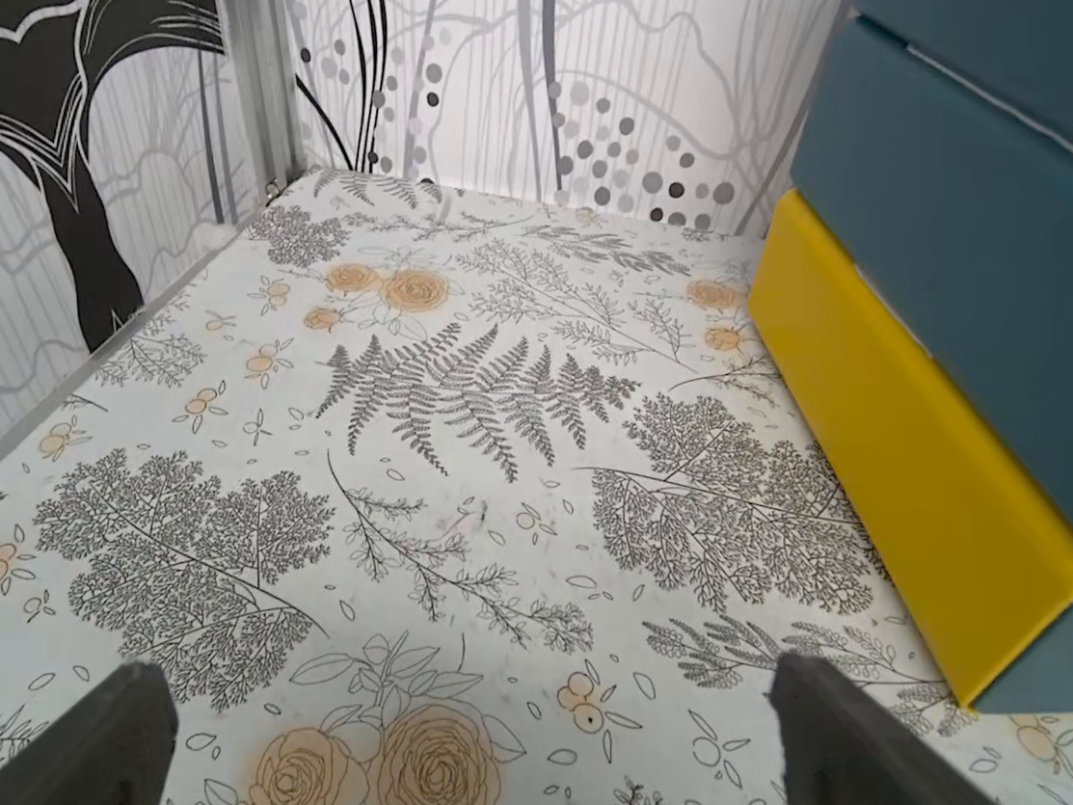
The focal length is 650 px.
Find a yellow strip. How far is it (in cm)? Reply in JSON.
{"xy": [990, 566], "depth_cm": 19.1}
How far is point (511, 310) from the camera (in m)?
0.36
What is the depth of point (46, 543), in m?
0.25
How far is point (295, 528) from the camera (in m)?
0.26
